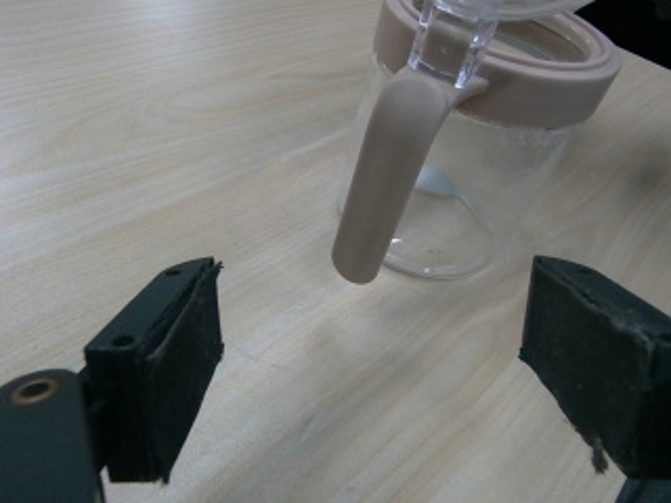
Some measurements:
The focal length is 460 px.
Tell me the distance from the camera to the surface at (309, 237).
196mm
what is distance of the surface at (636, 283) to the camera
213mm
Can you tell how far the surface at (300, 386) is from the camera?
148mm
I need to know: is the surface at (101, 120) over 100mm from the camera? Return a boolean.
true
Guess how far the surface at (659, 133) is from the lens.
328mm
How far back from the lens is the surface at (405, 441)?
142mm
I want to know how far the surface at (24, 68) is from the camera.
244mm
